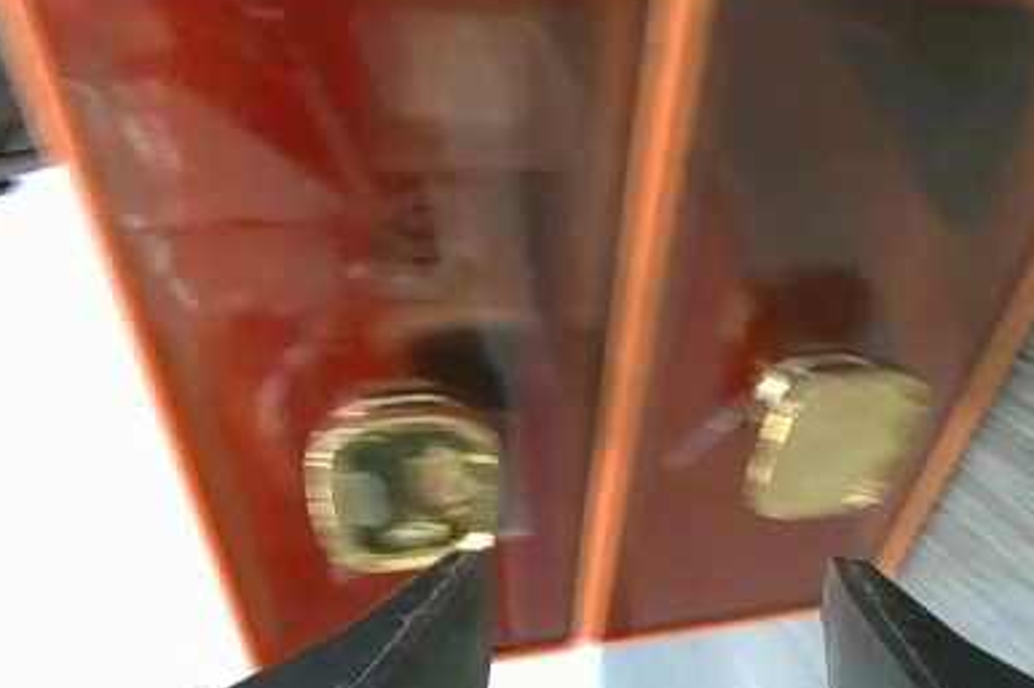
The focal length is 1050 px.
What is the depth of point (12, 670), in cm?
65.1
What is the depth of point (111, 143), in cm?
11.9
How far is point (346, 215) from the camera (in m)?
0.135
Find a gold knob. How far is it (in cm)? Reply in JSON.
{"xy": [405, 464], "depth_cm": 15.9}
